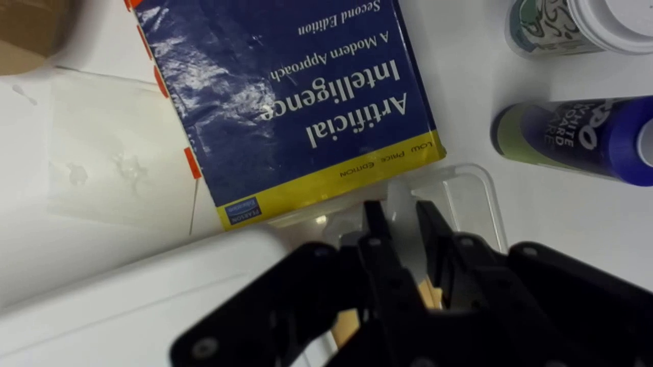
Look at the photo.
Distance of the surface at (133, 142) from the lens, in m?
0.323 meters
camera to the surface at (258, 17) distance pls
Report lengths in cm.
26.9 centimeters
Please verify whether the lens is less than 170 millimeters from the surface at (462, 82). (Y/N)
N
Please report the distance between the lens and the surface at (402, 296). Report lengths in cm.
9.2 centimeters
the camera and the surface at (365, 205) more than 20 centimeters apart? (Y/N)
N
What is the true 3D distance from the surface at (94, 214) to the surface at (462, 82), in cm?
34.7 centimeters
